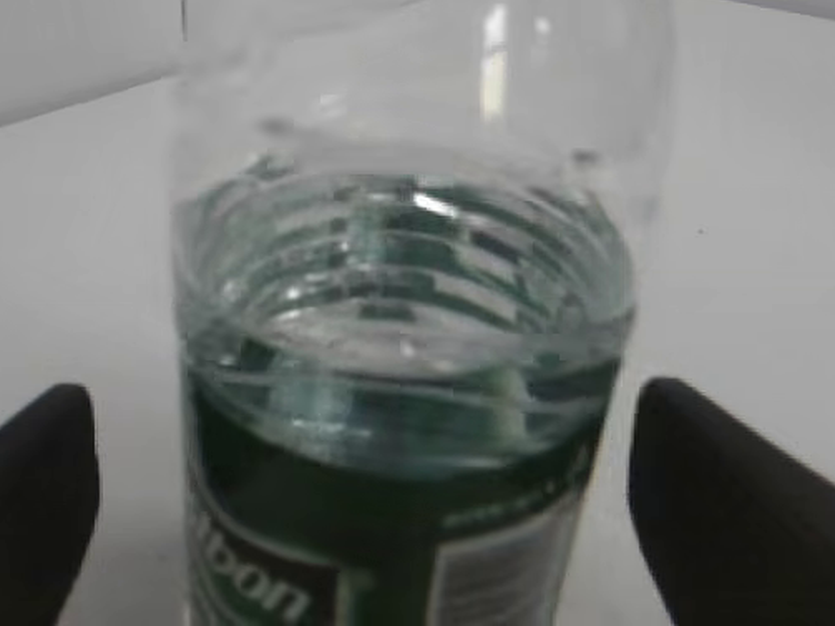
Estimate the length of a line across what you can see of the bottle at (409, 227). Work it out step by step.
True size: about 17.4 cm
Opposite edges: (175, 227), (648, 227)
Apparent size = 648 - 175 = 473 px
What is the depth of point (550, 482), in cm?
9.3
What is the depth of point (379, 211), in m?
0.310
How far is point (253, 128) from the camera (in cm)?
37.3
